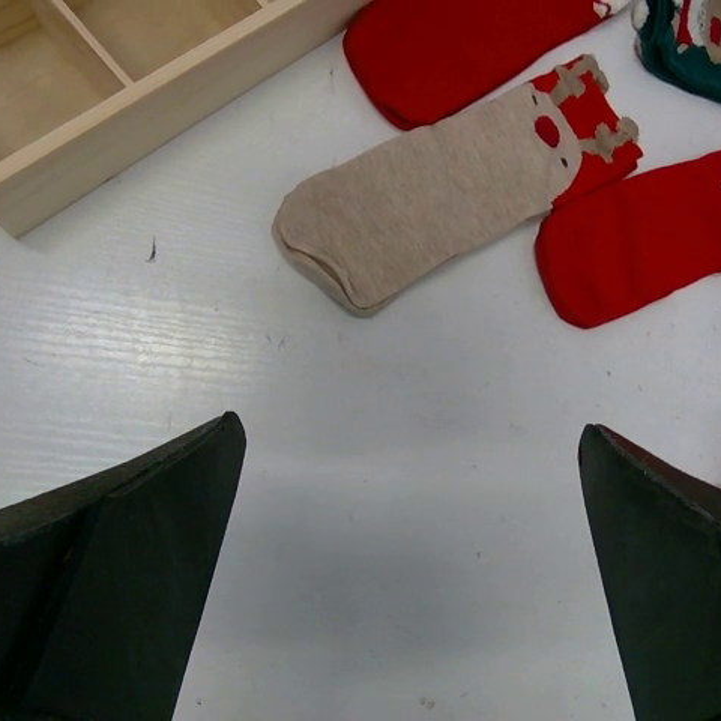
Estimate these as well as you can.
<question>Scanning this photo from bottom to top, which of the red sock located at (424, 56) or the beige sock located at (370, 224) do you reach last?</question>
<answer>The red sock.</answer>
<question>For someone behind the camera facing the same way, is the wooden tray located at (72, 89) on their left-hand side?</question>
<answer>Yes.</answer>
